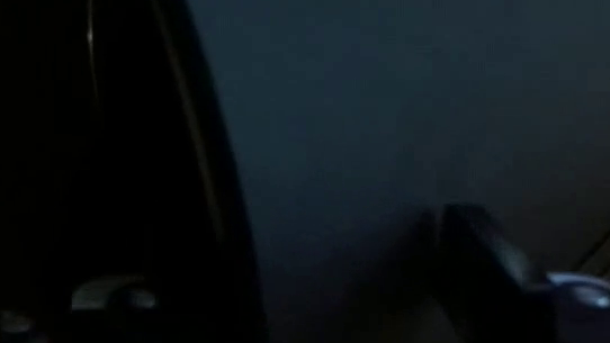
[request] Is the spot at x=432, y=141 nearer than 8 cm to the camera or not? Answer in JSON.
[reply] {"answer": false}
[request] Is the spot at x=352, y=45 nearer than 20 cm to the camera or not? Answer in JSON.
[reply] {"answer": true}
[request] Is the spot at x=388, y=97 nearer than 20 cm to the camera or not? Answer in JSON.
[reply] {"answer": true}
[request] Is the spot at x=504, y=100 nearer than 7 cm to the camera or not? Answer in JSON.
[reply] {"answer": false}
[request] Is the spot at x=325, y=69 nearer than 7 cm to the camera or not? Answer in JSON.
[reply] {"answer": false}
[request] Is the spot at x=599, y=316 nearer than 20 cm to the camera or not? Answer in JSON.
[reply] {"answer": true}
